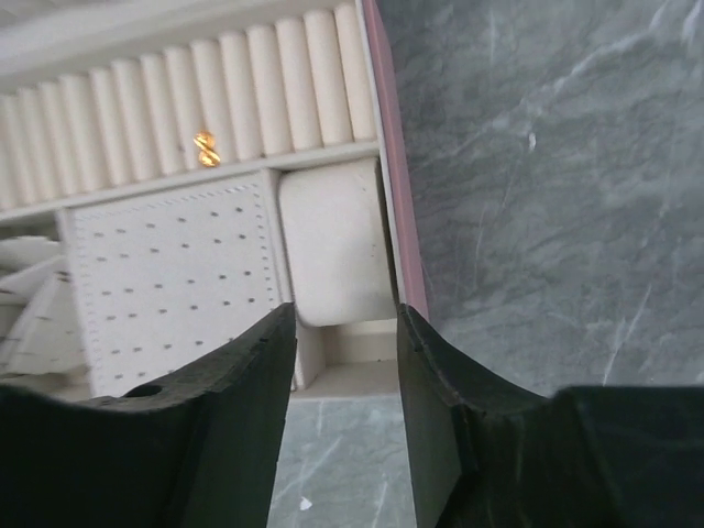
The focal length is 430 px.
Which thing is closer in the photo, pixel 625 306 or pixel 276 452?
pixel 276 452

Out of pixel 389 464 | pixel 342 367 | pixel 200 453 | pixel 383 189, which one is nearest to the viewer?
pixel 200 453

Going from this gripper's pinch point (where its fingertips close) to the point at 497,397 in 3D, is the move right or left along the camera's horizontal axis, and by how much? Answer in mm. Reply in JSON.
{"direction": "right", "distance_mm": 28}

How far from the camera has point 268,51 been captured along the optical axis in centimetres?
18.6

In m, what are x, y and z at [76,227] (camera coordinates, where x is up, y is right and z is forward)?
(0.017, -0.137, 0.207)

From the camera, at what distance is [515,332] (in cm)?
24.5

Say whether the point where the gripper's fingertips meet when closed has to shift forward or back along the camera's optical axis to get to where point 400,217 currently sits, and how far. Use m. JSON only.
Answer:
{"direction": "forward", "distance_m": 0.032}

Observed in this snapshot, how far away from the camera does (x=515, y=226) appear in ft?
0.79

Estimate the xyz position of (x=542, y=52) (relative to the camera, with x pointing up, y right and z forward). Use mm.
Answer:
(111, 97, 228)

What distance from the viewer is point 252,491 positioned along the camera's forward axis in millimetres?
94

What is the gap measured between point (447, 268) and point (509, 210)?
0.155 feet

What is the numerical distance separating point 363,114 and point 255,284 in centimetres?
8.6

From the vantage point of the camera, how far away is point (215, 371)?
0.09 m

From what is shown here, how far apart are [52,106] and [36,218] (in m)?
0.06

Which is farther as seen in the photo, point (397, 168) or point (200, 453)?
point (397, 168)

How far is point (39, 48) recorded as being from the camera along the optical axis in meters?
0.20

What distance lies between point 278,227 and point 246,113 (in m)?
0.05

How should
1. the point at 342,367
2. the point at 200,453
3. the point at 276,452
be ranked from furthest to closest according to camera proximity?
the point at 342,367
the point at 276,452
the point at 200,453

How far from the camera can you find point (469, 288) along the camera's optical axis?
0.813ft

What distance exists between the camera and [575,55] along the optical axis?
0.23 metres

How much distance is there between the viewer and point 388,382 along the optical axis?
0.605 ft

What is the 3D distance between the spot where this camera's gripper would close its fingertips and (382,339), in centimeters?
7.2

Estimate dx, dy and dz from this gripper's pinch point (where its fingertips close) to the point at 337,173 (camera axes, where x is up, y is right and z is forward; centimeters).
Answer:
(5.6, -0.4, 3.3)

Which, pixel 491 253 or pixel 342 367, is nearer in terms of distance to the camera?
pixel 342 367

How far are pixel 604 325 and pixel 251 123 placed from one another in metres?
0.21

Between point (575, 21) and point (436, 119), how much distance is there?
0.09 metres

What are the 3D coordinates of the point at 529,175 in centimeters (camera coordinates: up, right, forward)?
(4.7, 9.2, 23.5)
